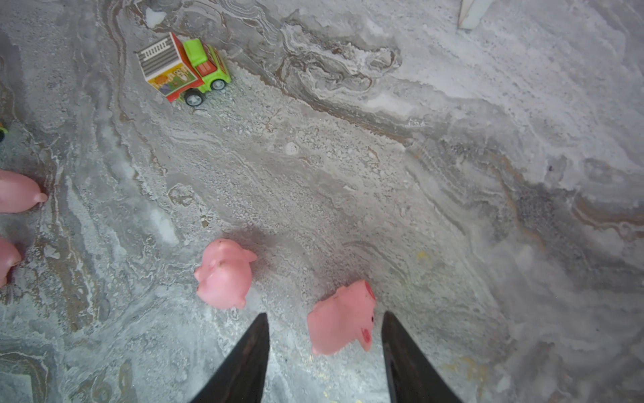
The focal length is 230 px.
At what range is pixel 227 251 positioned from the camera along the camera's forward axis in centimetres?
14.3

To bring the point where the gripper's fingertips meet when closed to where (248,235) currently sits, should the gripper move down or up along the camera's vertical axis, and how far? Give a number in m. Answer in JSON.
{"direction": "up", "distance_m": 0.024}

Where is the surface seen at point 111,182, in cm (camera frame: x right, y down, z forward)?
(-17.4, -1.2, 18.6)

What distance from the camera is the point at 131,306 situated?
17.0 cm

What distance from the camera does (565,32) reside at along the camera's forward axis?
0.172 meters

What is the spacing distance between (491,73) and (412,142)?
0.080m

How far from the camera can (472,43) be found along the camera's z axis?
0.580 ft

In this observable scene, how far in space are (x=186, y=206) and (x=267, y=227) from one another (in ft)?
0.221

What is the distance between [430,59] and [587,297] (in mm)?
186

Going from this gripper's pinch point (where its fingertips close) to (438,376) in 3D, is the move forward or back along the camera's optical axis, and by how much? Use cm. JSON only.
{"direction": "back", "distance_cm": 2.9}

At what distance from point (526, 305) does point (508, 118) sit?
0.122 metres

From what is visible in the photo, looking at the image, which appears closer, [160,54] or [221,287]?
[221,287]

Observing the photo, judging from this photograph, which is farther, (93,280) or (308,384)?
(93,280)

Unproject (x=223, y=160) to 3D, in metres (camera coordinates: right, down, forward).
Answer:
(-0.079, -0.028, 0.181)

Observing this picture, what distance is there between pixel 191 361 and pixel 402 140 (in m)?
0.214

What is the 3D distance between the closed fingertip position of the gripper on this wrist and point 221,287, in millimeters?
68

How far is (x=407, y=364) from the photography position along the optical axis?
0.234 feet

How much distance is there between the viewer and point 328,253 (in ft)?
0.536

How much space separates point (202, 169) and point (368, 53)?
6.30 inches

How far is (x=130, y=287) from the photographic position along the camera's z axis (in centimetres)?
17.2

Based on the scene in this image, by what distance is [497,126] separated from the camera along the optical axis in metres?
0.166

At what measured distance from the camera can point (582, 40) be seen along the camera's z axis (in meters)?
0.169

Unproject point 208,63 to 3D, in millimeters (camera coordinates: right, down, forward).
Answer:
(-84, -93, 167)

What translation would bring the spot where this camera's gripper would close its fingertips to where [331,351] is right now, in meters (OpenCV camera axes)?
(0.005, 0.033, 0.037)

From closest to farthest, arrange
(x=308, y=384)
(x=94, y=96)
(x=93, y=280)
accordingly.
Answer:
(x=308, y=384) → (x=93, y=280) → (x=94, y=96)

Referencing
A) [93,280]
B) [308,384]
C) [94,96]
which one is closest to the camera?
[308,384]

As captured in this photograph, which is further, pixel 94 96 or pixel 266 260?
pixel 94 96
